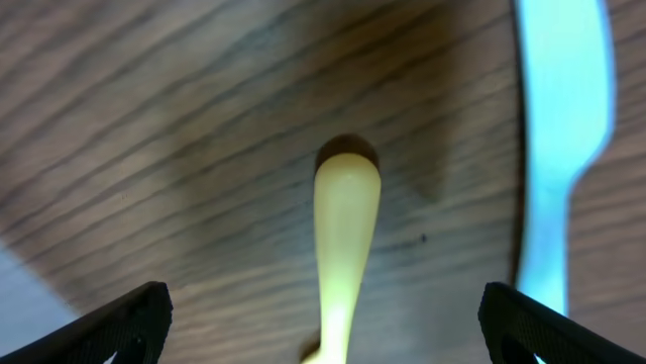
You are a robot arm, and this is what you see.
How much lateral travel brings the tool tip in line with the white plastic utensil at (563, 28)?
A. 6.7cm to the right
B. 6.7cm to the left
A
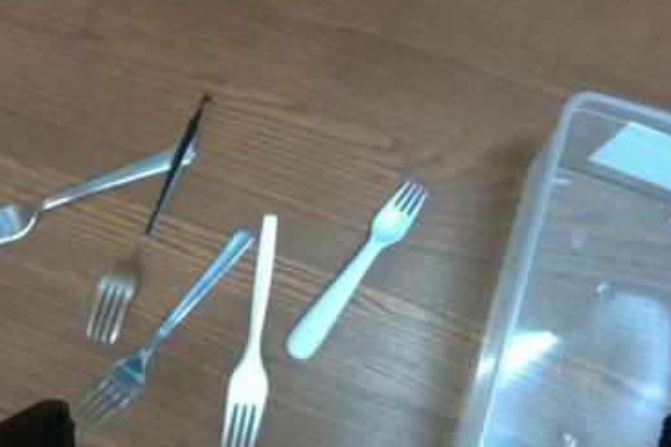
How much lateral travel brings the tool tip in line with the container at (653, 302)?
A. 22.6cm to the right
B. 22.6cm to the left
A
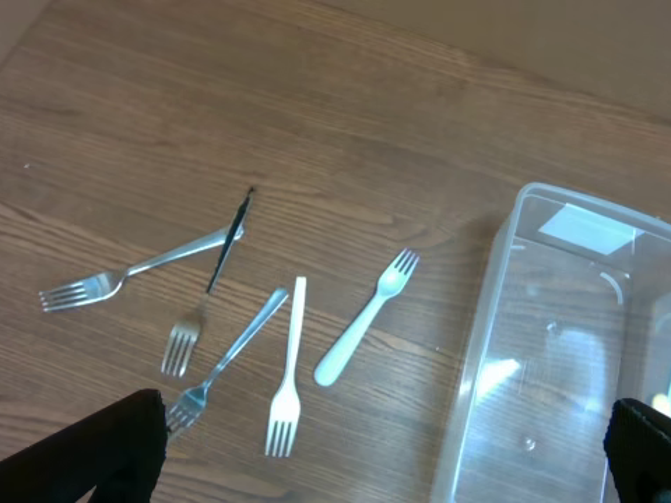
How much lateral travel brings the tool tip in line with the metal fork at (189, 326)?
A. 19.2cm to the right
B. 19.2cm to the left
B
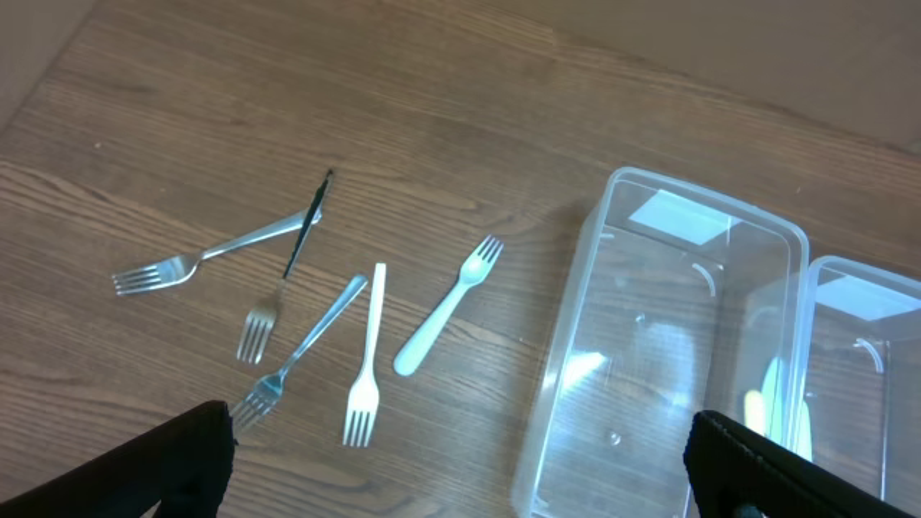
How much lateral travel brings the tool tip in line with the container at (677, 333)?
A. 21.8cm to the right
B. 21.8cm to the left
A
